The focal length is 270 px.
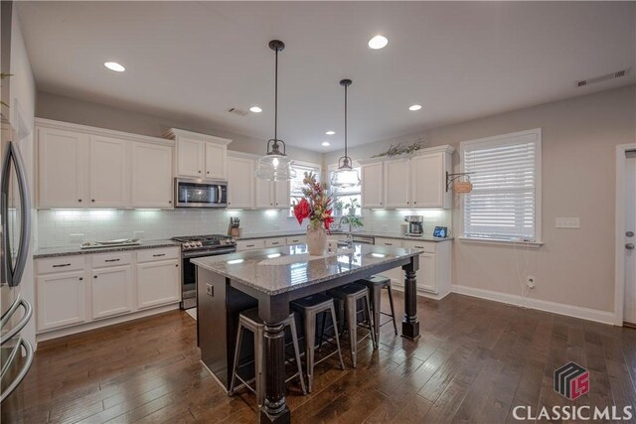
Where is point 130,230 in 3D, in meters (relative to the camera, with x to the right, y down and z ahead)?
(-2.65, 0.27, 3.89)

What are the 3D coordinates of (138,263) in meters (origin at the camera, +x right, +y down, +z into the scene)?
(-2.25, 0.65, 3.46)

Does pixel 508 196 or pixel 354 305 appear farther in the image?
pixel 508 196

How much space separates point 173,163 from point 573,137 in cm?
544

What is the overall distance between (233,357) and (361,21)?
277 centimetres

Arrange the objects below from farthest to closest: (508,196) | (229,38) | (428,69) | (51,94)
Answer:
(508,196) → (51,94) → (428,69) → (229,38)

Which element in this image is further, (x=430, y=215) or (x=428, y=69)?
(x=430, y=215)

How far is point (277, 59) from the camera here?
2609 mm

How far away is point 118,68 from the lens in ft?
9.04

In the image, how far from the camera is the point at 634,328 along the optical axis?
10.4ft

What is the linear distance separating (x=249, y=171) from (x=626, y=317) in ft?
18.2

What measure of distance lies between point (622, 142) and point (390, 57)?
9.93ft

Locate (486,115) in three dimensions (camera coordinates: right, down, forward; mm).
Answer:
(2545, -1456, 4152)

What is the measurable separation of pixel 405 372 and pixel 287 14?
302 centimetres

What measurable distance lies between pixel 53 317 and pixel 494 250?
5.63 meters

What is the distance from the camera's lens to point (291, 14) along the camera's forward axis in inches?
80.0

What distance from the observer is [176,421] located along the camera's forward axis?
5.99 feet

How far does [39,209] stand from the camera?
3.08m

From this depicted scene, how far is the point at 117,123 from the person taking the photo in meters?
3.78

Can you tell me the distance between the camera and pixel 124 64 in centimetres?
268

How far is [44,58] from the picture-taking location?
8.43 feet

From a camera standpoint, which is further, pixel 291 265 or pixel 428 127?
pixel 428 127

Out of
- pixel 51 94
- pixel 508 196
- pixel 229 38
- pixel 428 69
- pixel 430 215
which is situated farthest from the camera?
pixel 430 215
